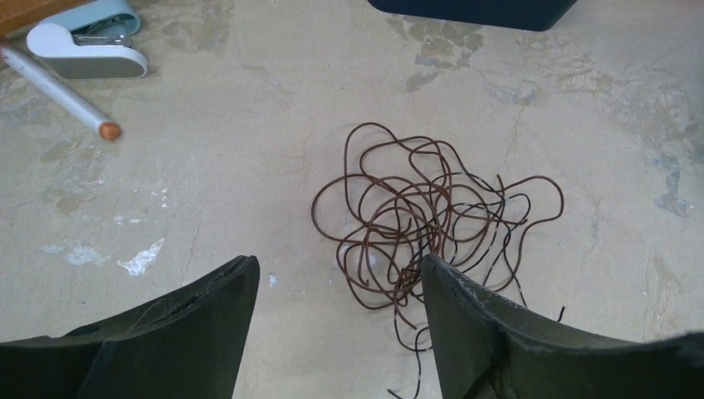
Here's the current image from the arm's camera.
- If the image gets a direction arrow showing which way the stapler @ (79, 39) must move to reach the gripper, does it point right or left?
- Right
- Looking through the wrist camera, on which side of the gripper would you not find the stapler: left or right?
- Right
